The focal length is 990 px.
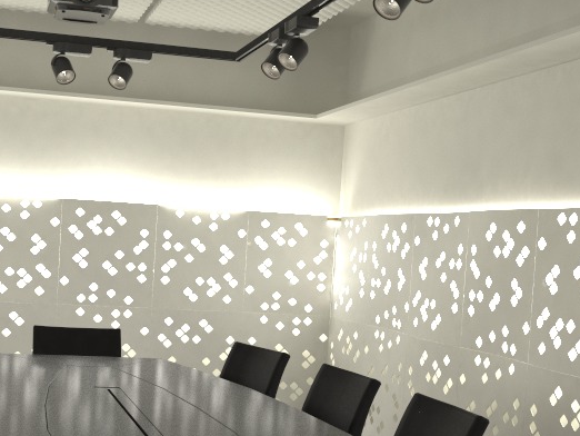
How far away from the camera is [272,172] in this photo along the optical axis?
654 centimetres

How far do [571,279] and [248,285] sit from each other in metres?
2.72

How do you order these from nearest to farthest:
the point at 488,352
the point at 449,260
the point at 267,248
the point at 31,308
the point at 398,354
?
the point at 488,352
the point at 449,260
the point at 398,354
the point at 31,308
the point at 267,248

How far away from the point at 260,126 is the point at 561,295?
293 centimetres

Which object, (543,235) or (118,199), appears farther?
(118,199)

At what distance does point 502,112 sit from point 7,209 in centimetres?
304

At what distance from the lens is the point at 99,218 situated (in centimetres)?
618

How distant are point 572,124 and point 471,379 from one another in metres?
1.28

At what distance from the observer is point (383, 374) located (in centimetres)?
579

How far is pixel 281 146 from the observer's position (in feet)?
21.5

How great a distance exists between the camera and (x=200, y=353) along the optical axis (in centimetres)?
622

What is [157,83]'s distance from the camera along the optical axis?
6.31 metres

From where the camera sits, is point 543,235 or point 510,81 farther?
point 510,81

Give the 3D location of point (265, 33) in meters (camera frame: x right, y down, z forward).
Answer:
(-0.11, -0.79, 4.29)

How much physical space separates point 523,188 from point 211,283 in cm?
250

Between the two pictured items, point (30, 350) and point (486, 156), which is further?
point (30, 350)

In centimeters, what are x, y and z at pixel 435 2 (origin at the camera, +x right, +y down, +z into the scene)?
(78, -116, 553)

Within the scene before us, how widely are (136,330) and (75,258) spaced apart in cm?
60

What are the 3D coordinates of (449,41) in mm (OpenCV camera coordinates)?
(825, -915, 5324)

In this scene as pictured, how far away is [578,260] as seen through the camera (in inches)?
156

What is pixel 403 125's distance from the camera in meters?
5.79

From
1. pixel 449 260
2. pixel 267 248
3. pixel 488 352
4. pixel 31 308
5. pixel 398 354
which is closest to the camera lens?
pixel 488 352

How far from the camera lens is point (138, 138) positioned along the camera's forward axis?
20.6 feet
